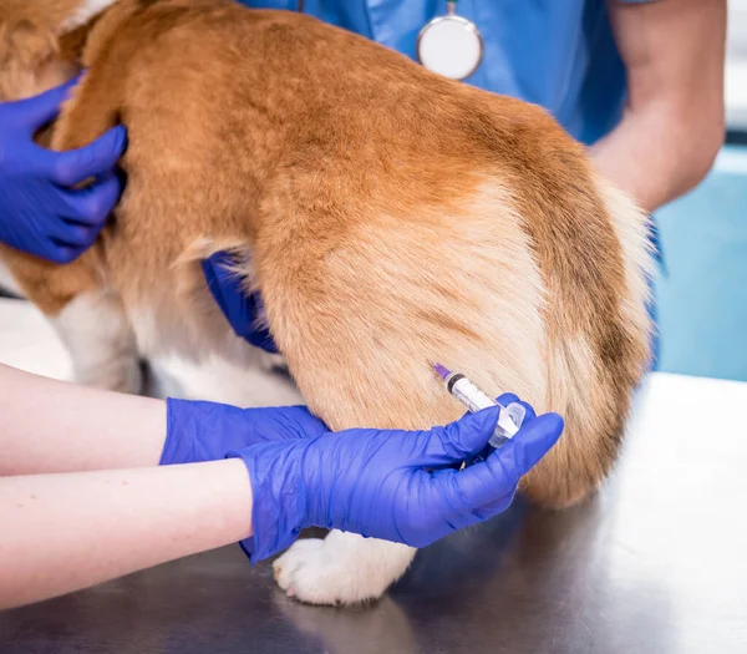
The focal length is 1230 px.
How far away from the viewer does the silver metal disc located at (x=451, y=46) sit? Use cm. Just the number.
95.5

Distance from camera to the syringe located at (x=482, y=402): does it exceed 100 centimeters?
no

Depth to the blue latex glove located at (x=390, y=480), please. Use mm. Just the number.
714

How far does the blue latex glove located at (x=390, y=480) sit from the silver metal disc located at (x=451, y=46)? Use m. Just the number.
0.392

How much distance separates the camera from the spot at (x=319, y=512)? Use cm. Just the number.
73.4

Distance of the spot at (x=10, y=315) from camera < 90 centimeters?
no

